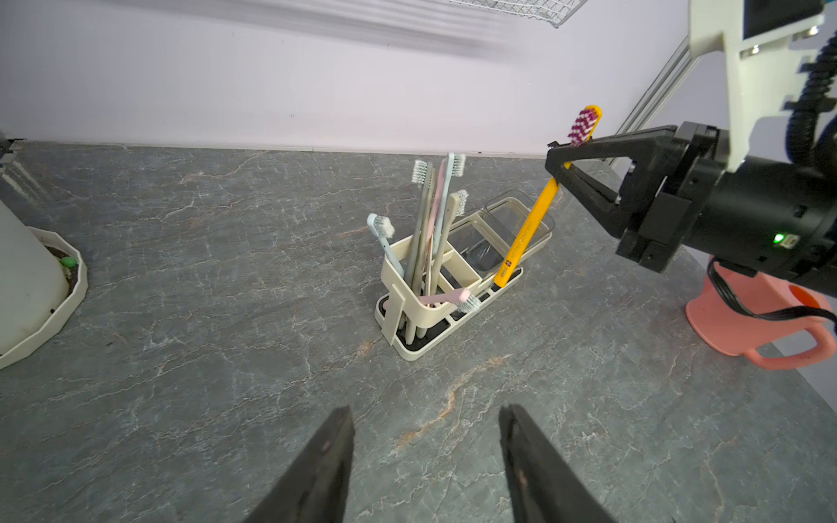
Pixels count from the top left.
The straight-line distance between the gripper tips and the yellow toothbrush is 21 cm.
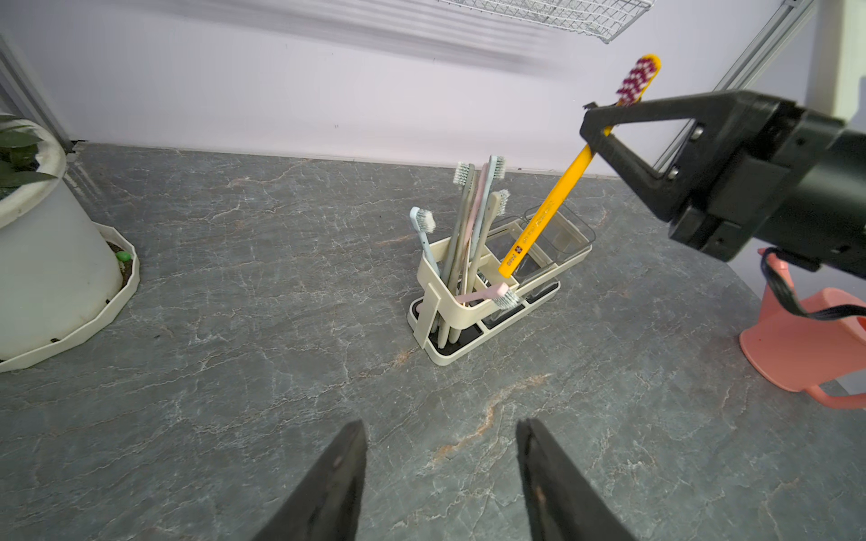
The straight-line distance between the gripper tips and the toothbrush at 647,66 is 21 cm.
